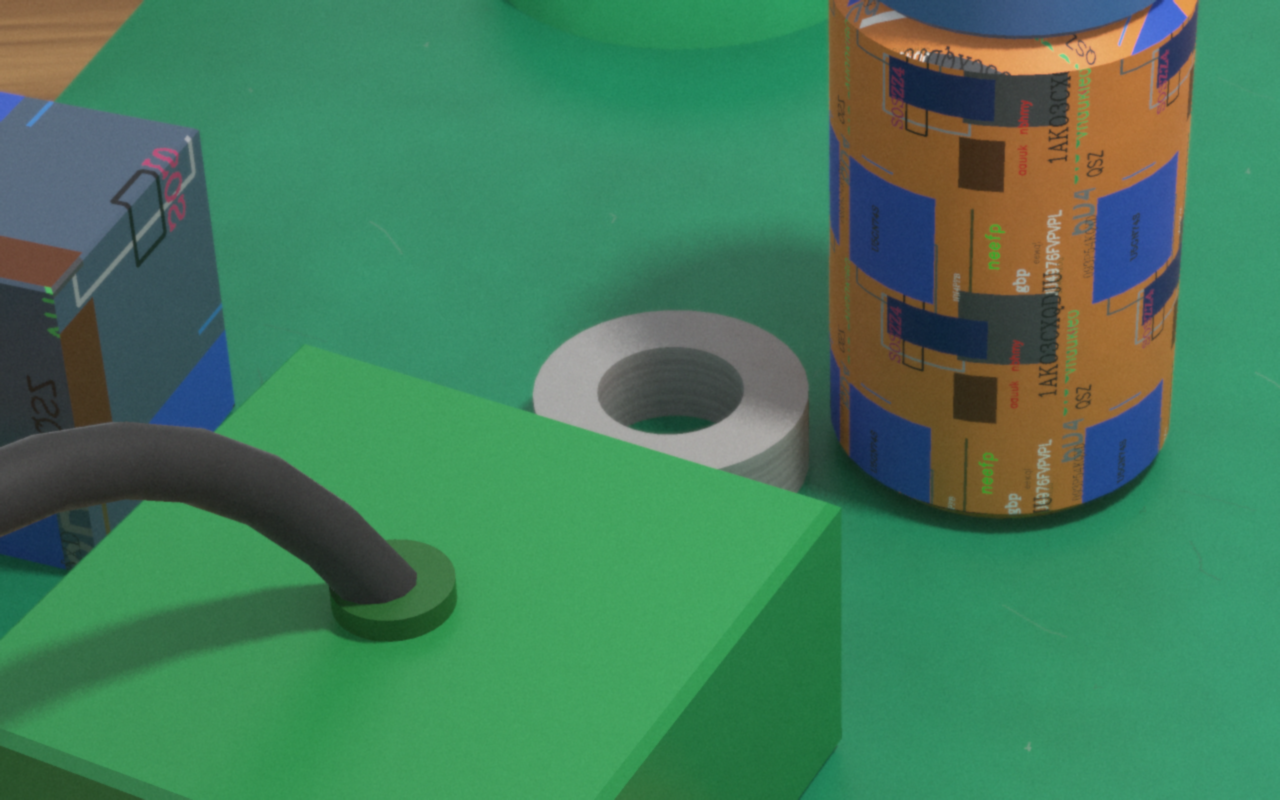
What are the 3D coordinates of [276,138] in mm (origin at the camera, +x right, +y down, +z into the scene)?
(-92, -66, 886)

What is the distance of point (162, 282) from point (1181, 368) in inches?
9.05

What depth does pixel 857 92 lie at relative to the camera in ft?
2.311

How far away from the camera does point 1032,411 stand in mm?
729

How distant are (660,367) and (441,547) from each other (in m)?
0.137

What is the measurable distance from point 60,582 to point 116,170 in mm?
121

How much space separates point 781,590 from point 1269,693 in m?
0.120

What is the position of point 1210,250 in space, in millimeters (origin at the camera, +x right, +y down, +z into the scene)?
(135, -35, 831)

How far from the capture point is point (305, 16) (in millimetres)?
933

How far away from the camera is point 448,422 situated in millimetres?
684

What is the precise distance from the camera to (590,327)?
2.674 feet

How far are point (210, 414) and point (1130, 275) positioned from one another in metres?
0.209

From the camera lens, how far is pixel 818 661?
2.206 feet

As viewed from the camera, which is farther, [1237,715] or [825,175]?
[825,175]

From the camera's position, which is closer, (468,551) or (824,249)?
(468,551)

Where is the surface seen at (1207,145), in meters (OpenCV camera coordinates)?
(0.140, -0.063, 0.868)

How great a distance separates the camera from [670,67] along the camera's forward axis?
0.906 meters

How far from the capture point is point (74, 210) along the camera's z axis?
72.5 cm

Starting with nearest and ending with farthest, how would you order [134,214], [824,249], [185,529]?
[185,529]
[134,214]
[824,249]

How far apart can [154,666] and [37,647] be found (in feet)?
0.075

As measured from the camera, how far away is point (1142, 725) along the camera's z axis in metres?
0.699

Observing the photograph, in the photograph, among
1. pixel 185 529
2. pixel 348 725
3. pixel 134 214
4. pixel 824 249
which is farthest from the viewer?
pixel 824 249

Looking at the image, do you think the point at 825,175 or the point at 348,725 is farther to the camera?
the point at 825,175
